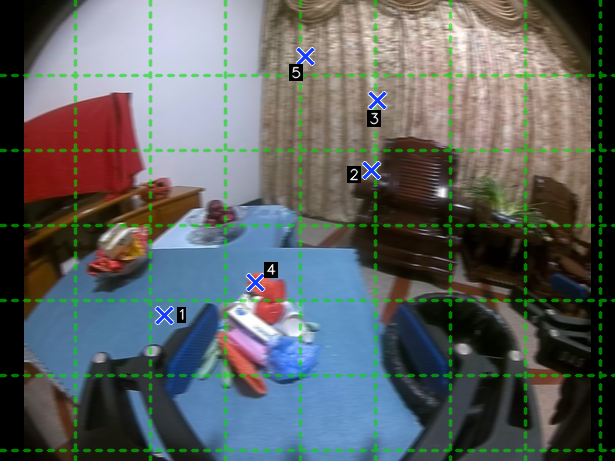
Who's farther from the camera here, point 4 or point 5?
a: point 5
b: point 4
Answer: a
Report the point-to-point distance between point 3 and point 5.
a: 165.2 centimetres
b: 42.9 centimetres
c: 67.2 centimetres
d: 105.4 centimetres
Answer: d
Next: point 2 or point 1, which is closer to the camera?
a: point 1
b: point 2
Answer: a
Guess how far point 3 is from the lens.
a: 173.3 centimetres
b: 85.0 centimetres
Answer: a
